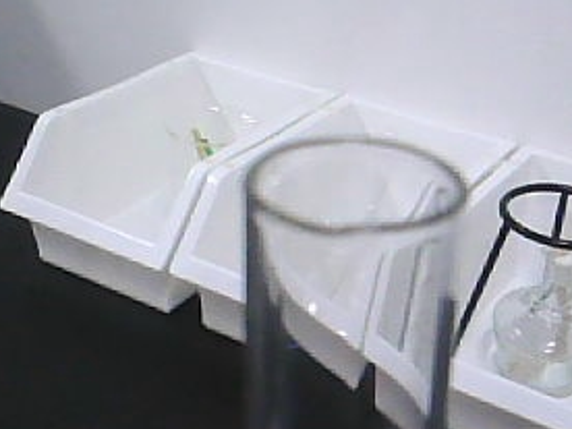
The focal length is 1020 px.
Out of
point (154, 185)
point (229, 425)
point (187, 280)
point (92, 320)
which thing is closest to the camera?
point (229, 425)

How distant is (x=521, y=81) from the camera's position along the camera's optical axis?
30.13 inches

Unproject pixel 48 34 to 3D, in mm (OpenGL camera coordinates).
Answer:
(-230, 175, -1018)

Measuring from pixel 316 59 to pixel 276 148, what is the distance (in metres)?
0.120

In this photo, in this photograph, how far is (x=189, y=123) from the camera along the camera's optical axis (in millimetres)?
913

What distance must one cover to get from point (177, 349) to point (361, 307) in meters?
0.631

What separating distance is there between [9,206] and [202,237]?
0.164 m

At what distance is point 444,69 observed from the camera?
79.7cm

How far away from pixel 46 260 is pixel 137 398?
0.615 ft

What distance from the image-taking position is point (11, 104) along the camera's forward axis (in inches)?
42.85

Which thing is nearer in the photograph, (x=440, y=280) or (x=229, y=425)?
(x=440, y=280)

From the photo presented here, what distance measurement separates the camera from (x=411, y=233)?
10.5 centimetres

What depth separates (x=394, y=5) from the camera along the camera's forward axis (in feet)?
2.620

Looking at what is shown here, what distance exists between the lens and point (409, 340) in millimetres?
104

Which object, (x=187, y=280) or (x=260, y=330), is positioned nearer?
(x=260, y=330)

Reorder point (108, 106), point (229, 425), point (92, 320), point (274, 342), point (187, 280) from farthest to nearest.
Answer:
point (108, 106) → point (92, 320) → point (187, 280) → point (229, 425) → point (274, 342)

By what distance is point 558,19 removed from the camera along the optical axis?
0.732 meters

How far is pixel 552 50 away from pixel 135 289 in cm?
35.3

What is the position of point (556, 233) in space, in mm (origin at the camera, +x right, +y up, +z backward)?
(184, -13, -691)

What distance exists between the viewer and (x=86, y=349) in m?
0.718

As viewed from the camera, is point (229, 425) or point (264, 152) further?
point (264, 152)

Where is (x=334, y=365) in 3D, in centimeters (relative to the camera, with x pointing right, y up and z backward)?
(0.5, -1.4, -9.6)
